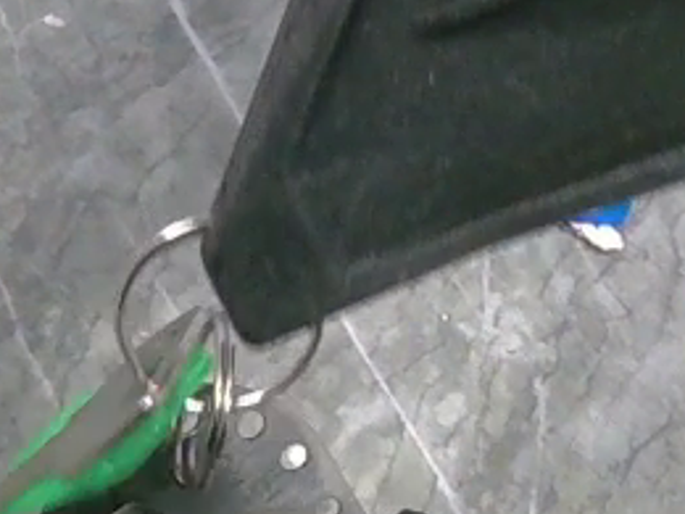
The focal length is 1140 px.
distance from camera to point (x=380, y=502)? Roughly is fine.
about 10 inches
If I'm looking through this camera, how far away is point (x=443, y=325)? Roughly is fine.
about 11 inches
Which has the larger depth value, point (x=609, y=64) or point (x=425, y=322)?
point (x=425, y=322)
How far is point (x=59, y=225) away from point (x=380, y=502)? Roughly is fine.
about 4 inches
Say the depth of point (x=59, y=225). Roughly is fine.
about 10 inches
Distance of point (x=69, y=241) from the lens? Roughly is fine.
about 10 inches
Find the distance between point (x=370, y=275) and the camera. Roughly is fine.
about 5 inches
